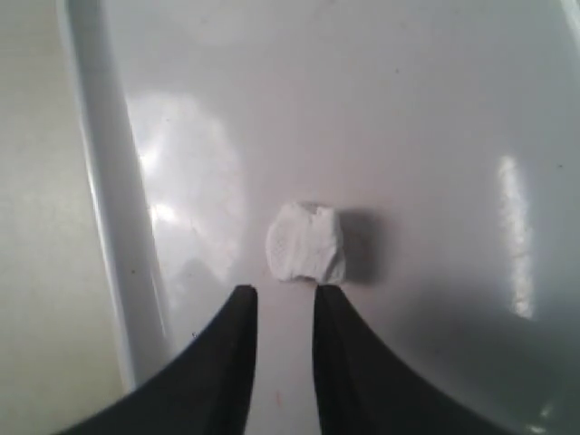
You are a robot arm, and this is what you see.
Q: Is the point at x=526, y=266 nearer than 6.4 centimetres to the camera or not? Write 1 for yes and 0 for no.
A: 0
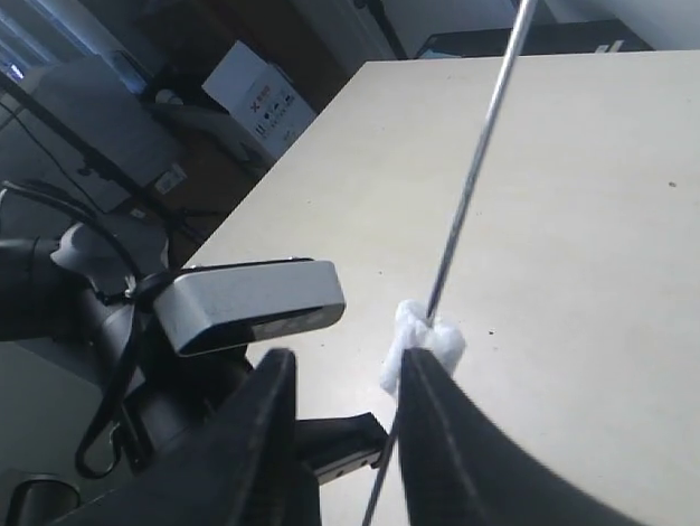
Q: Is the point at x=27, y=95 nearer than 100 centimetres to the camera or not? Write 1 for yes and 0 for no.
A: 0
